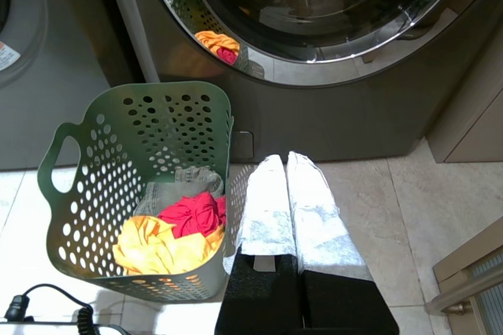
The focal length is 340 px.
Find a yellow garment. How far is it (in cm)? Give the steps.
Position in the image: (215, 41)
Opposite edges: (196, 38), (239, 50)
Apparent size = √((239 − 196)² + (50 − 38)²) = 45 px
Actual size ≈ 7.6 cm
Depth = focal length × actual size / apparent size = 340 × 7.6 / 45 = 57.4 cm
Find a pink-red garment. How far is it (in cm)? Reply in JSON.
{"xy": [196, 213], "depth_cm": 72.0}
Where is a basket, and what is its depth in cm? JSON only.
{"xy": [154, 129], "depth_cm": 76.8}
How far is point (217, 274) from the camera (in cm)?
62.3
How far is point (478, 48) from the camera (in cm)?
65.1
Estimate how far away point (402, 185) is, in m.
0.913
